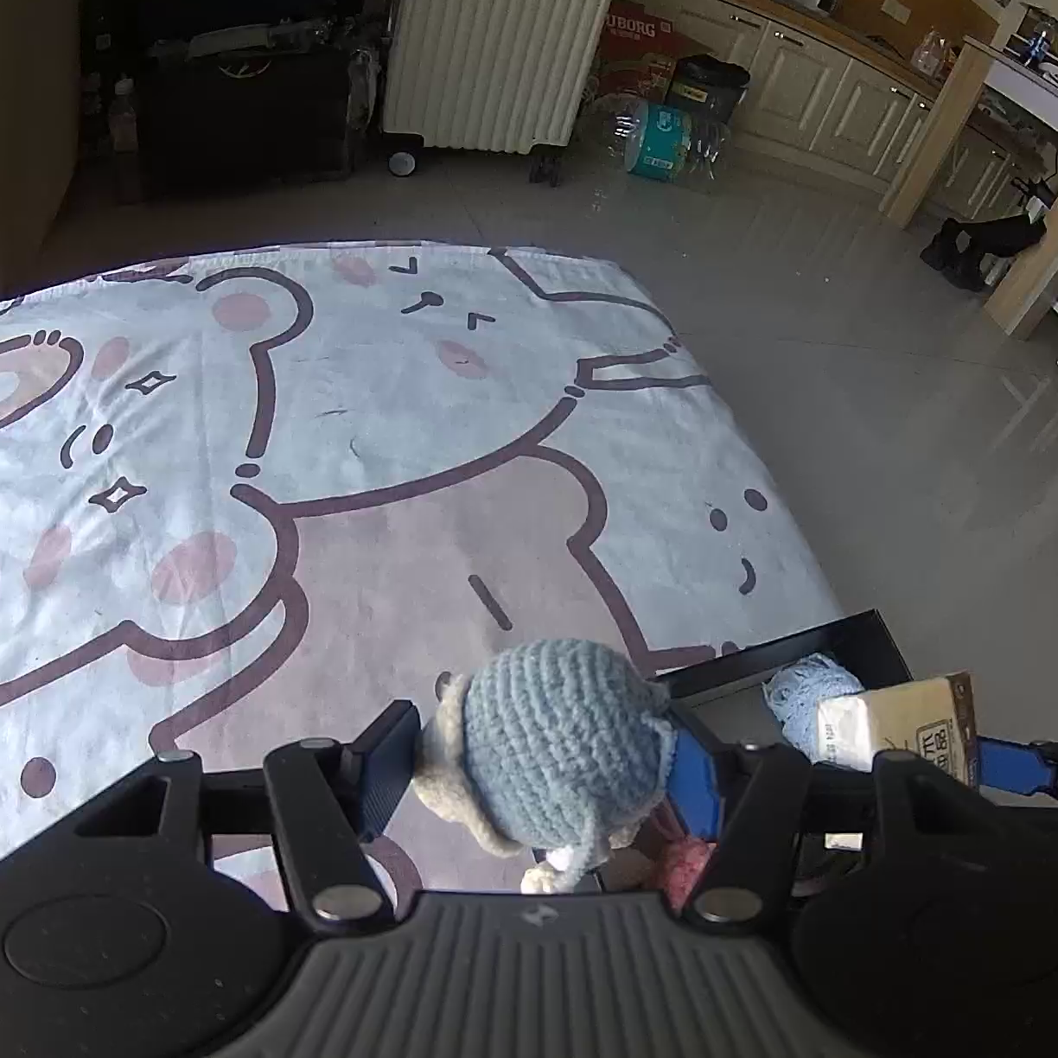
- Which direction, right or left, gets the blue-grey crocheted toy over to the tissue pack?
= right
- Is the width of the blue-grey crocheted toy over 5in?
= Nope
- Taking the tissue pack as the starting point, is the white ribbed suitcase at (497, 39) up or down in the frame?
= up
